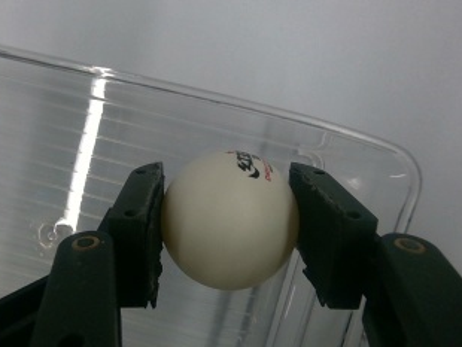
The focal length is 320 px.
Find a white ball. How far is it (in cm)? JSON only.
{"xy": [230, 215], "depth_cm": 6.9}
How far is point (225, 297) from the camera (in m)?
0.177
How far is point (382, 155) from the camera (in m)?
0.166
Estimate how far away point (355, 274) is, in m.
0.068
